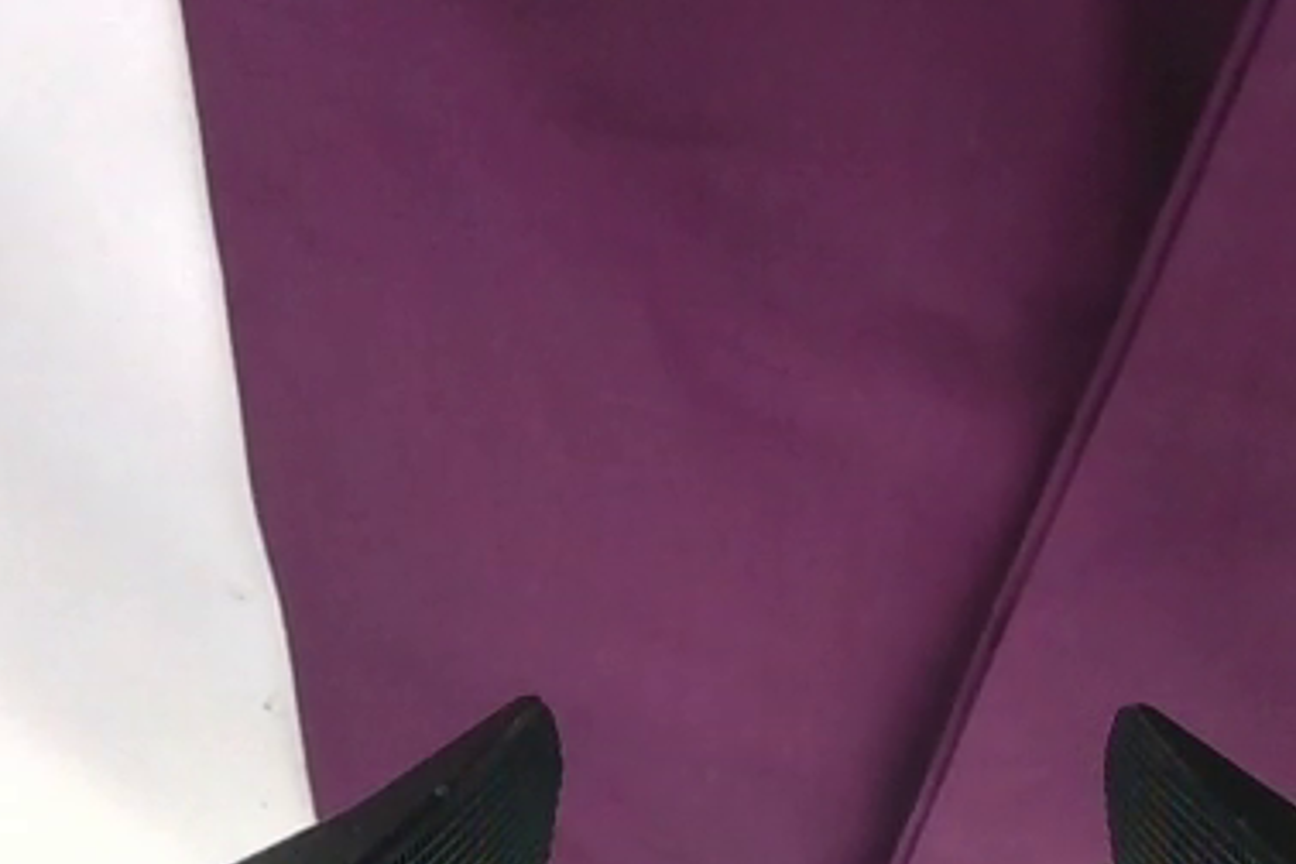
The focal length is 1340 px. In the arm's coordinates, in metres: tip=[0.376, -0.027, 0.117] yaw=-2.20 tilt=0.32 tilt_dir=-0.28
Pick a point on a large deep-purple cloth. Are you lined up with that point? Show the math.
Large deep-purple cloth: pixel (927, 245)
Where the gripper would land: (899, 352)
Offset right in the picture ≈ 0.004 m
Offset up in the picture ≈ 0.020 m
Picture right, in the arm's axes = (cos(yaw), sin(yaw)) = (cos(-2.20), sin(-2.20)) = (-0.589, -0.808)
Picture up, in the arm's axes = (-sin(yaw), cos(yaw)) = (0.808, -0.589)
Move = offset right × picture right + offset up × picture up = 0.004 × (-0.589, -0.808) + 0.020 × (0.808, -0.589) = (0.014, -0.015) m
Goal = tip + move = (0.376, -0.027) + (0.014, -0.015) = (0.390, -0.042) m
Distance to move = √(0.014² + (-0.015)²) = 0.021 m
Lined up (within 0.02 m)? 0.021 ≥ 0.02, so no
